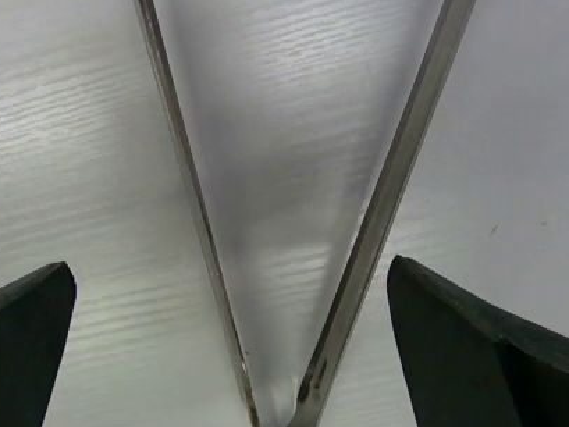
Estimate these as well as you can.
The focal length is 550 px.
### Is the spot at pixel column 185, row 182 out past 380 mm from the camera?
no

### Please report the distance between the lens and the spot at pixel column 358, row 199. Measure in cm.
20.0 cm

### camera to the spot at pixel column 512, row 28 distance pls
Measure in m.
0.192 m

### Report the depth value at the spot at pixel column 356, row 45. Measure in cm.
18.6 cm

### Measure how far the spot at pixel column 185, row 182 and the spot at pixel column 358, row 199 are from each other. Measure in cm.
6.2 cm

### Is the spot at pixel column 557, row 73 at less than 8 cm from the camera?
no

